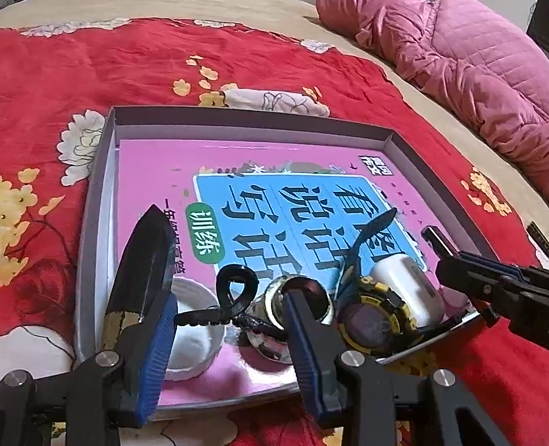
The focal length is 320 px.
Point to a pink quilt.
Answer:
[487,78]

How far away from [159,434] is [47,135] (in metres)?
0.24

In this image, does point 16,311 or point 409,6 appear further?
point 409,6

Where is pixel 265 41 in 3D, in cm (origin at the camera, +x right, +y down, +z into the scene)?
(-0.7, -34.7, 53.7)

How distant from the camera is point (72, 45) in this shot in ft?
1.13

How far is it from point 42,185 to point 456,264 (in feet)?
0.92

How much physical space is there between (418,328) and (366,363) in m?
0.10

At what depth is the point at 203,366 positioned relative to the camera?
132 mm

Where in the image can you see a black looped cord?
[232, 295]

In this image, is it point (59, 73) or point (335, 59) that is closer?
point (59, 73)

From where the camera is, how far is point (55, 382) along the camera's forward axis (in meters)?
0.06

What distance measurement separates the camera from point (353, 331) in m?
0.16

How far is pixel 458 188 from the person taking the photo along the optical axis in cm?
37.5

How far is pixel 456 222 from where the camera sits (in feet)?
0.89

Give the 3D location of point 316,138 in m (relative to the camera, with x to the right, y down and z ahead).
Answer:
(0.044, -0.085, 0.313)

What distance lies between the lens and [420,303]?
178mm

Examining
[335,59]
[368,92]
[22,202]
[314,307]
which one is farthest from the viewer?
[335,59]

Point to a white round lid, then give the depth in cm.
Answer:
(191, 338), 14.0 cm

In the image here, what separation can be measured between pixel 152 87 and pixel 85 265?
9.41 inches

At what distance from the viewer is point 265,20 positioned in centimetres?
77.2
